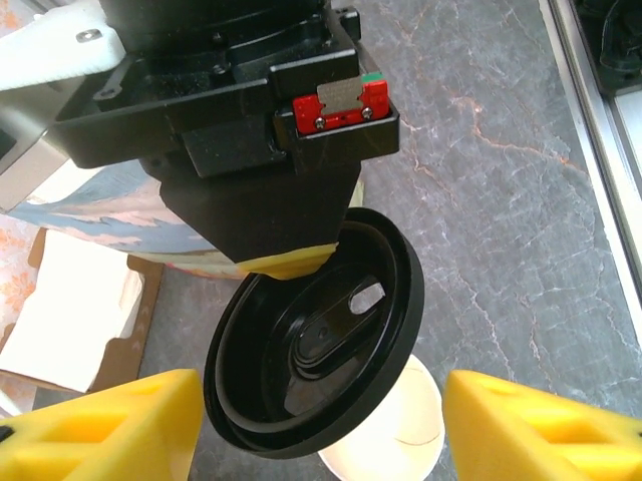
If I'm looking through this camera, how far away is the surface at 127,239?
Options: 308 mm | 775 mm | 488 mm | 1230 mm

308 mm

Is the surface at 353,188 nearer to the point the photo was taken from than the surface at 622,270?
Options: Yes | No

Yes

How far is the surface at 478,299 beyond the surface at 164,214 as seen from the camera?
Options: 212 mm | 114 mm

114 mm

